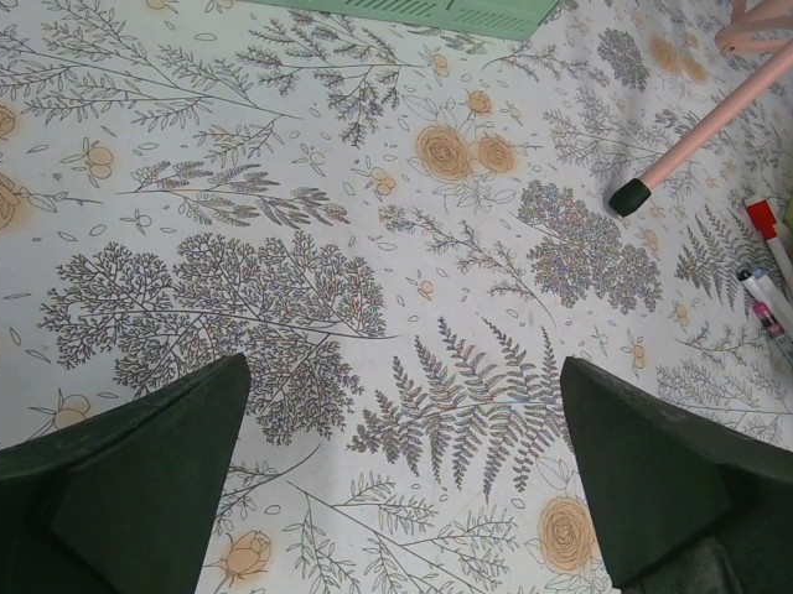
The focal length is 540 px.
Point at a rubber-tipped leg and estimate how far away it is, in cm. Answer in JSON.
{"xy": [628, 197], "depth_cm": 37.7}
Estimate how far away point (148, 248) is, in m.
0.246
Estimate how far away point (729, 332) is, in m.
0.412
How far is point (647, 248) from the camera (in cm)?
39.8
